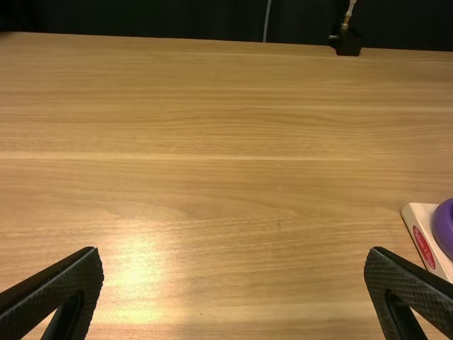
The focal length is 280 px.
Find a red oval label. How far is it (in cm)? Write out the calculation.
Location: (425, 251)
Opposite edges: (412, 226), (434, 269)
Span in the image = √((434 − 412)² + (269 − 226)²) = 48 px
True span ≈ 3.8 cm
Depth = focal length × true span ÷ span in the image = 280 × 3.8 ÷ 48 = 22.2 cm
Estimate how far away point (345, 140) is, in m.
0.347
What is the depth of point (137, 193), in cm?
26.6
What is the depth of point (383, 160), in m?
0.323
